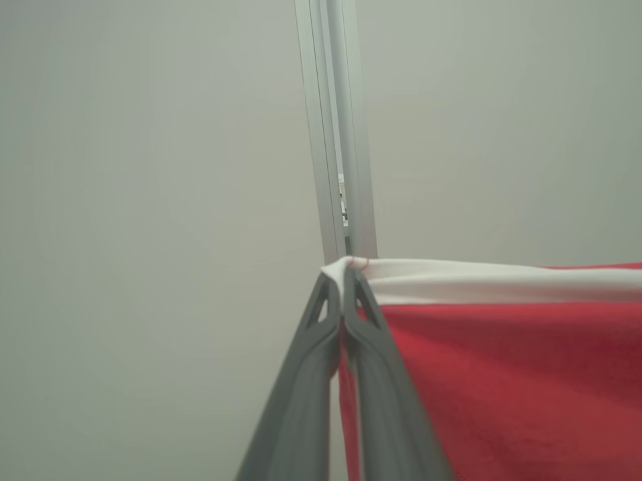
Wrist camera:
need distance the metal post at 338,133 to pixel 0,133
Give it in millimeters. The distance is about 431 millimeters.
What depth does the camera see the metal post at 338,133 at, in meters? I'd estimate 0.491 meters.
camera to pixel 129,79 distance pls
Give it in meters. It's 0.449 meters away.
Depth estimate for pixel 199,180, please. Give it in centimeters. I'd say 47.3 centimeters.
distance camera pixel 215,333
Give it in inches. Looks like 18.7 inches.
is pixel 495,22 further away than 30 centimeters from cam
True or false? True.
